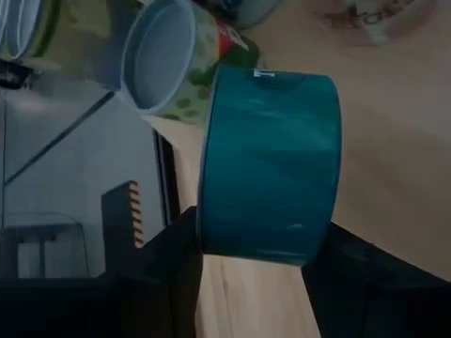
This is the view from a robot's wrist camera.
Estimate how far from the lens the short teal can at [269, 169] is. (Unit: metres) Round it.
0.08 metres

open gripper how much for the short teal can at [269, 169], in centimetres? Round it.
3 centimetres

